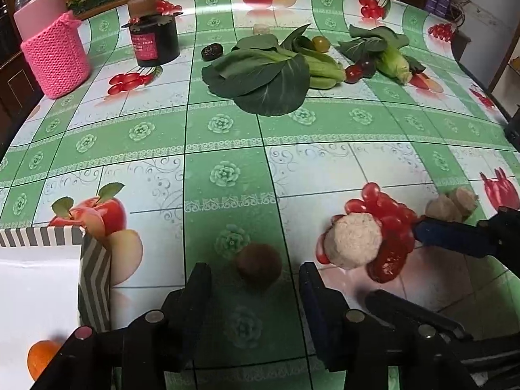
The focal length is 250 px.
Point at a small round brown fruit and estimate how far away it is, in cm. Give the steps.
Location: (258, 263)
Edges: (243, 248), (275, 280)
Apparent size = √((275 − 243)² + (280 − 248)²) = 45 px
Physical size ≈ 2.5 cm
Distance from the camera = focal length × physical size ÷ apparent size = 250 × 2.5 ÷ 45 = 13.9 cm
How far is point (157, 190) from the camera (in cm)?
15.8
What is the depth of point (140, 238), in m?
0.14
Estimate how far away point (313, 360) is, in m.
0.11
